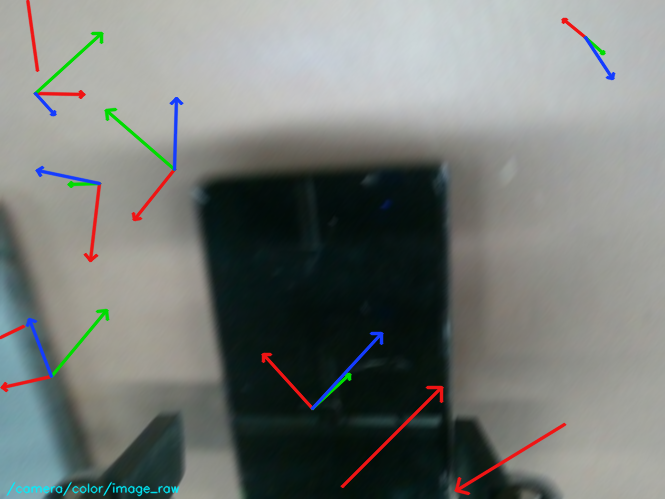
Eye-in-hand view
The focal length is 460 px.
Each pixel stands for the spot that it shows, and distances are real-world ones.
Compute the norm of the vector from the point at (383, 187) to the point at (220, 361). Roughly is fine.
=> About 3 in.
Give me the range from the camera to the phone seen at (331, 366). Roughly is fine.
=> About 5 in.
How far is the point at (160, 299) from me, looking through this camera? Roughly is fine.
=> About 6 in.
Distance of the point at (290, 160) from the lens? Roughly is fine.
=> About 5 in.
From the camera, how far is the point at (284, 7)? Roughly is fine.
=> About 5 in.
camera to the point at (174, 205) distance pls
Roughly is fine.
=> About 6 in.
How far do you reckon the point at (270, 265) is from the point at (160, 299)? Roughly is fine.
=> About 2 in.
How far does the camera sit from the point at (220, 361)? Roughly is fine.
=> About 5 in.
